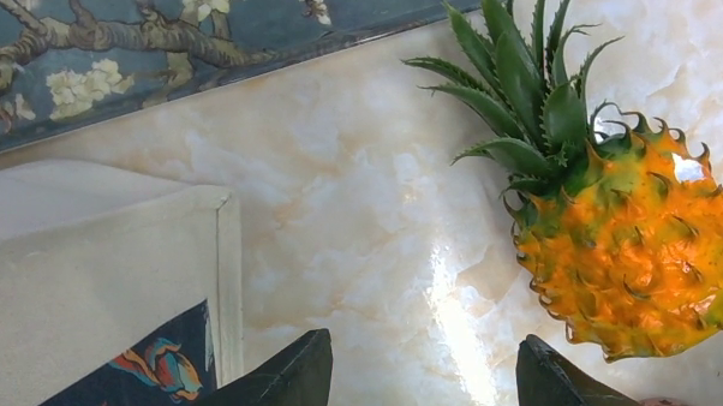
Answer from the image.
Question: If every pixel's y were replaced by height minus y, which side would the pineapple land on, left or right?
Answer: right

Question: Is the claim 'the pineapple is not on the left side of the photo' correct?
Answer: yes

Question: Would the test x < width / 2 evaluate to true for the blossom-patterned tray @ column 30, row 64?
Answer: yes

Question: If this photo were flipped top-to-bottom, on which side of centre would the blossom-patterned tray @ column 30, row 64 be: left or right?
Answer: left

